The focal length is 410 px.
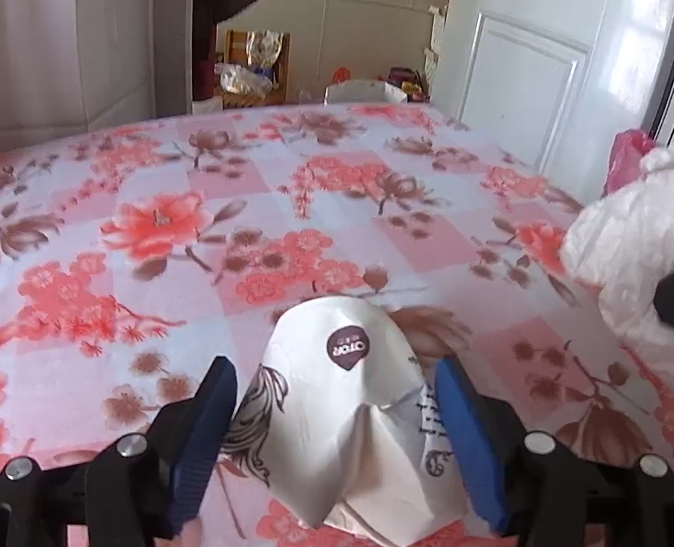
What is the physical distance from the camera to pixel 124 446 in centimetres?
7.4

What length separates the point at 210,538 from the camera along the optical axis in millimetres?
119

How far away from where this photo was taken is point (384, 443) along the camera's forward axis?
9.7 cm

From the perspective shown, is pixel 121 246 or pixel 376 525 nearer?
pixel 376 525

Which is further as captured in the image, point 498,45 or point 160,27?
point 498,45

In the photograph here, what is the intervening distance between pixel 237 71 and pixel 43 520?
178.5 centimetres

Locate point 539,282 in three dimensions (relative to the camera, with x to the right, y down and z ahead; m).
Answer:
(0.136, 0.006, 0.254)

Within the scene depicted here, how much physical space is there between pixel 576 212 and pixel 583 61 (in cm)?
74.4

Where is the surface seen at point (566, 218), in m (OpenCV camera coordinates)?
(0.209, -0.050, 0.333)

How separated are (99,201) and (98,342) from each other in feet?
0.453

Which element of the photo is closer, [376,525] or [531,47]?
[376,525]

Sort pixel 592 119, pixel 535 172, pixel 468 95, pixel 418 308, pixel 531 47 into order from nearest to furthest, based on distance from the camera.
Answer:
pixel 418 308 < pixel 535 172 < pixel 592 119 < pixel 531 47 < pixel 468 95

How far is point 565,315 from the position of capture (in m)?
0.231

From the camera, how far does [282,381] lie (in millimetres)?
112

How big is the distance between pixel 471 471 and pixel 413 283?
0.526ft

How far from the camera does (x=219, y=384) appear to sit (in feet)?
0.341

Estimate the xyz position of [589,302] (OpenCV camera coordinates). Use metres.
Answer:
(0.173, 0.021, 0.244)

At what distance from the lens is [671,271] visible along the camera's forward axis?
105mm

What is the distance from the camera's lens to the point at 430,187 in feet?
1.094

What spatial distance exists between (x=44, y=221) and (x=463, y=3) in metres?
1.470

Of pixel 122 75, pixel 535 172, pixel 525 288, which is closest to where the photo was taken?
pixel 525 288

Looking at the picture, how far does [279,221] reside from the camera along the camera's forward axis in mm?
269

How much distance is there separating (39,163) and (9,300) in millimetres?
190
